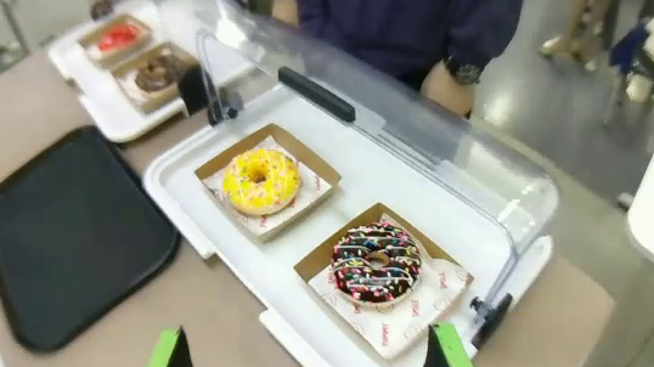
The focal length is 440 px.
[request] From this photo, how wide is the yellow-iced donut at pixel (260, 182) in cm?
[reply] 9.3 centimeters
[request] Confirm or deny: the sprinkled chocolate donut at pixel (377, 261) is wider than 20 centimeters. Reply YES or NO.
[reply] NO
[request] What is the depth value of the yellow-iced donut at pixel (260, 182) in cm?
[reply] 52.4 centimeters
